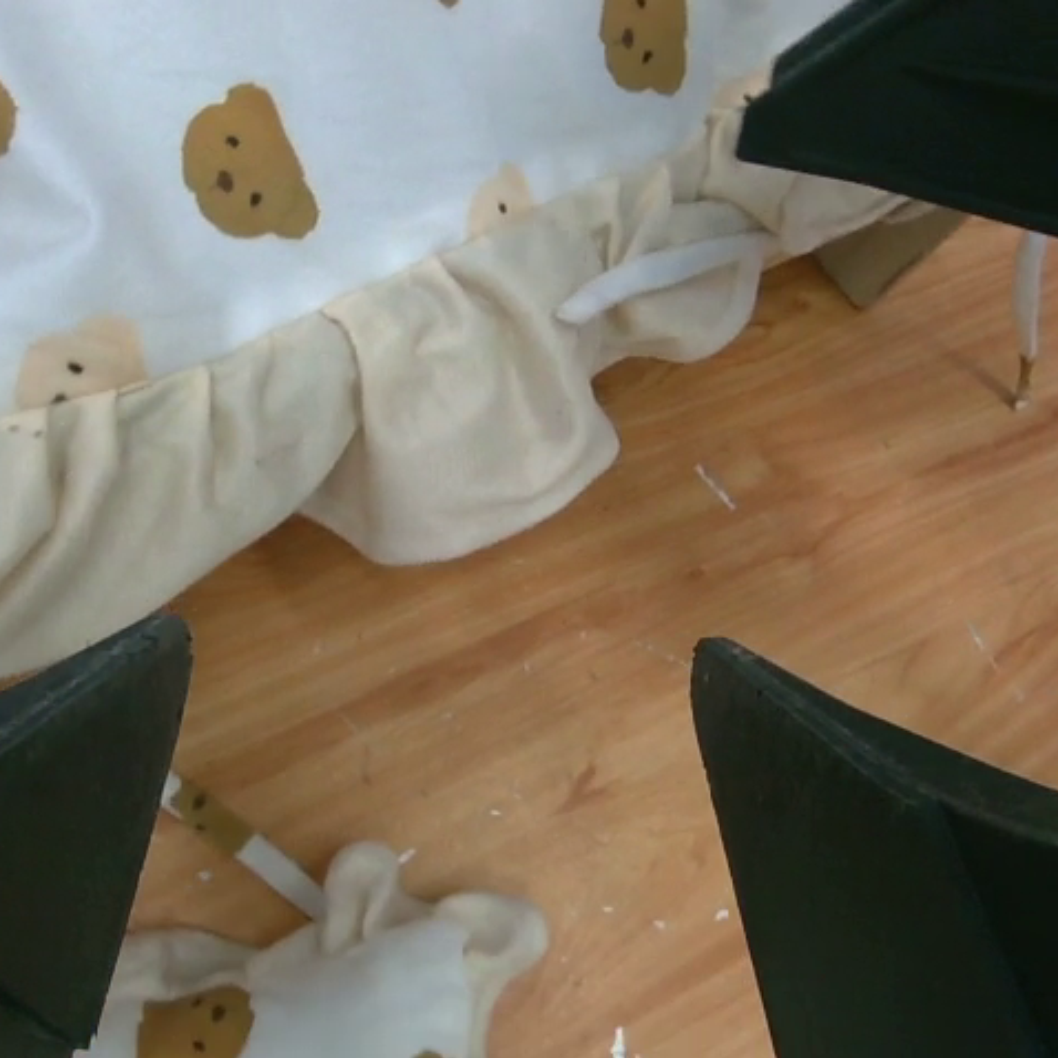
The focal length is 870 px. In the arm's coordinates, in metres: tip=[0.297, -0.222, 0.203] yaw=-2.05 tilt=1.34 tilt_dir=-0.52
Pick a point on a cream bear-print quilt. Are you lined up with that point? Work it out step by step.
Cream bear-print quilt: at (69, 198)
Going straight down, the gripper lands at: (334, 811)
Offset right in the image ≈ -0.087 m
Offset up in the image ≈ 0.110 m
Image right, in the arm's axes = (cos(yaw), sin(yaw)) = (cos(-2.05), sin(-2.05)) = (-0.461, -0.887)
Image up, in the arm's axes = (-sin(yaw), cos(yaw)) = (0.887, -0.461)
Move = offset right × image right + offset up × image up = -0.087 × (-0.461, -0.887) + 0.110 × (0.887, -0.461) = (0.138, 0.026) m
Target = tip + move = (0.297, -0.222) + (0.138, 0.026) = (0.435, -0.196) m
Length of the move = √(0.138² + 0.026²) = 0.140 m
Lined up (within 0.02 m)? 0.140 ≥ 0.02, so no
